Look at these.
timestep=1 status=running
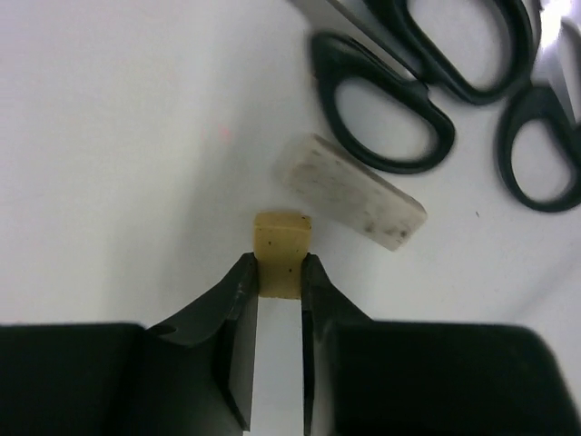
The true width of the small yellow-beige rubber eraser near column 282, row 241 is 20 millimeters.
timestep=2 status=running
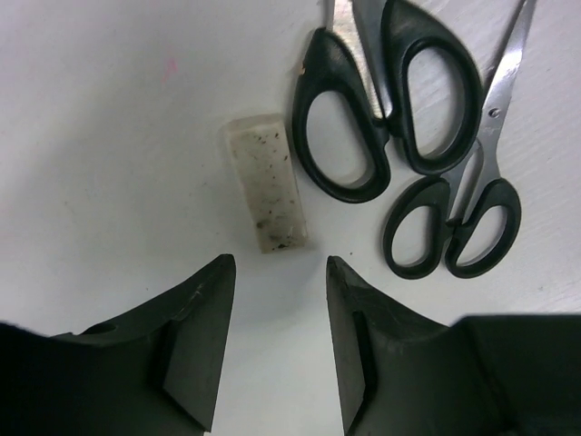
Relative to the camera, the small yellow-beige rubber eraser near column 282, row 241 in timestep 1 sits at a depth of 134 millimeters.
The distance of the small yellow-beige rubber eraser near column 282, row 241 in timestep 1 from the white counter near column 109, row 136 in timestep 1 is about 77 millimeters.
